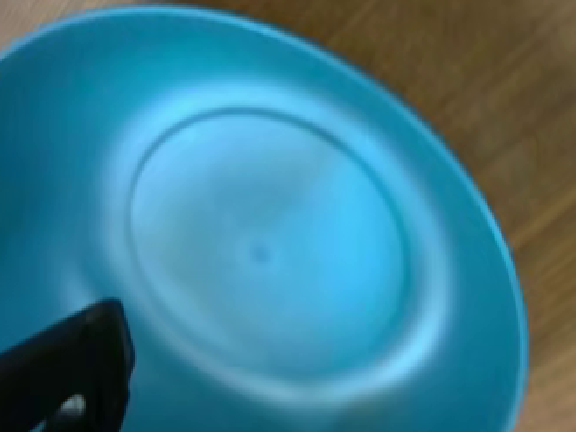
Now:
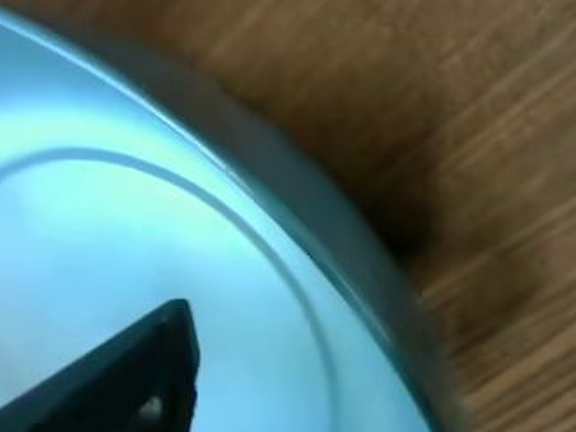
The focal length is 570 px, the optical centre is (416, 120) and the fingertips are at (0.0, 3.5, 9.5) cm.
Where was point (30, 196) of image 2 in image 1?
[198, 142]
